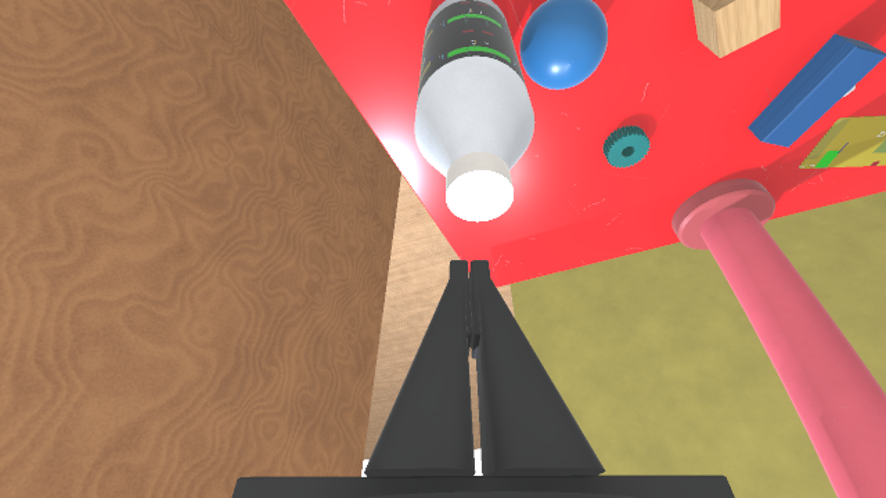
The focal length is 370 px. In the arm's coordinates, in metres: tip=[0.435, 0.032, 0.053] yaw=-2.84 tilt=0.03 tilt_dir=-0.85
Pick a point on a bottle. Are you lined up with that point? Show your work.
Bottle: at (472, 107)
Spot straight below the gripper: (464, 199)
Error right in the image ≈ 0.004 m
Error up in the image ≈ 0.024 m
Image right, in the arm's axes = (cos(yaw), sin(yaw)) = (cos(-2.84), sin(-2.84)) = (-0.955, -0.297)
Image up, in the arm's axes = (-sin(yaw), cos(yaw)) = (0.297, -0.955)
Move = error right × image right + error up × image up = 0.004 × (-0.955, -0.297) + 0.024 × (0.297, -0.955) = (0.003, -0.024) m
Goal = tip + move = (0.435, 0.032) + (0.003, -0.024) = (0.438, 0.008) m
Distance to move = √(0.003² + (-0.024)²) = 0.024 m
Lined up (within 0.02 m)? 0.024 ≥ 0.02, so no
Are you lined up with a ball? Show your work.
Ball: at (564, 43)
Spot straight below the gripper: (464, 199)
Error right in the image ≈ 0.064 m
Error up in the image ≈ 0.021 m
Image right, in the arm's axes = (cos(yaw), sin(yaw)) = (cos(-2.84), sin(-2.84)) = (-0.955, -0.297)
Image up, in the arm's axes = (-sin(yaw), cos(yaw)) = (0.297, -0.955)
Move = error right × image right + error up × image up = 0.064 × (-0.955, -0.297) + 0.021 × (0.297, -0.955) = (-0.055, -0.039) m
Goal = tip + move = (0.435, 0.032) + (-0.055, -0.039) = (0.380, -0.007) m
Distance to move = √((-0.055)² + (-0.039)²) = 0.067 m
Lined up (within 0.02 m)? 0.067 ≥ 0.02, so no
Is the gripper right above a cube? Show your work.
Cube: at (734, 22)
Spot straight below the gripper: (464, 199)
Error right in the image ≈ 0.176 m
Error up in the image ≈ 0.027 m
Image right, in the arm's axes = (cos(yaw), sin(yaw)) = (cos(-2.84), sin(-2.84)) = (-0.955, -0.297)
Image up, in the arm's axes = (-sin(yaw), cos(yaw)) = (0.297, -0.955)
Move = error right × image right + error up × image up = 0.176 × (-0.955, -0.297) + 0.027 × (0.297, -0.955) = (-0.160, -0.078) m
Goal = tip + move = (0.435, 0.032) + (-0.160, -0.078) = (0.275, -0.046) m
Distance to move = √((-0.160)² + (-0.078)²) = 0.178 m
Lined up (within 0.02 m)? 0.178 ≥ 0.02, so no
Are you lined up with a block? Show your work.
Block: at (816, 89)
Spot straight below the gripper: (464, 199)
Error right in the image ≈ 0.270 m
Error up in the image ≈ -0.020 m (measured parallel to the ground, though from here the point appears above the landing spot)
Image right, in the arm's axes = (cos(yaw), sin(yaw)) = (cos(-2.84), sin(-2.84)) = (-0.955, -0.297)
Image up, in the arm's axes = (-sin(yaw), cos(yaw)) = (0.297, -0.955)
Move = error right × image right + error up × image up = 0.270 × (-0.955, -0.297) + (-0.020) × (0.297, -0.955) = (-0.264, -0.061) m
Goal = tip + move = (0.435, 0.032) + (-0.264, -0.061) = (0.171, -0.029) m
Distance to move = √((-0.264)² + (-0.061)²) = 0.271 m
Lined up (within 0.02 m)? 0.271 ≥ 0.02, so no
